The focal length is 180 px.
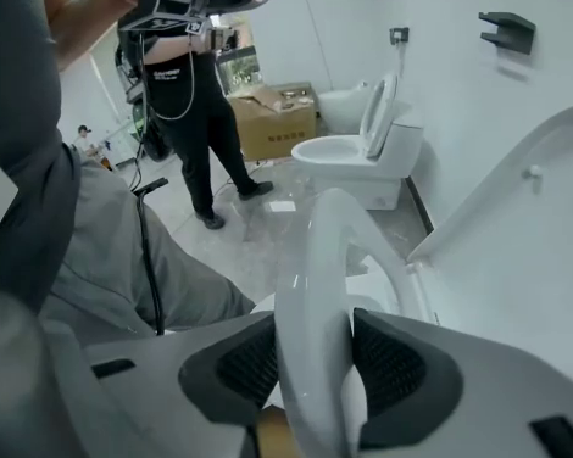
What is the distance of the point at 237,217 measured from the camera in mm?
1366

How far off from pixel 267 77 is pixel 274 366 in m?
2.854

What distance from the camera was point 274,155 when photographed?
1756 mm

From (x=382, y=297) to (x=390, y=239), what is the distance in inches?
26.73

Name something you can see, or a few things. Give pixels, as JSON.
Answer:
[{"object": "seat ring", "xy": [316, 295]}]

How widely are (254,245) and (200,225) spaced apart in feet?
1.696

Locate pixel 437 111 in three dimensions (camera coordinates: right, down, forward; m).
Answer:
(0.771, -0.630, 0.659)

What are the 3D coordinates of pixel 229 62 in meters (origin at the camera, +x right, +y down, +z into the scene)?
(-0.974, -2.477, 2.201)

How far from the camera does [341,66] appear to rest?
1.702 metres

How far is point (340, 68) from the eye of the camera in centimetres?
173.2

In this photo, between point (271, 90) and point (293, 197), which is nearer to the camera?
point (293, 197)

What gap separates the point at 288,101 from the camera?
1.579 metres

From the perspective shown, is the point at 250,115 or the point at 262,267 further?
the point at 250,115

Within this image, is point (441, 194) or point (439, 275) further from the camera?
point (441, 194)

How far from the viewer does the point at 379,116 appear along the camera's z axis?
69.1 cm

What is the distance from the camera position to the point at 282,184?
1505 millimetres

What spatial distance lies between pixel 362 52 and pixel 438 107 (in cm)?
167.8

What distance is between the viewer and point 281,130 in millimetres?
1564
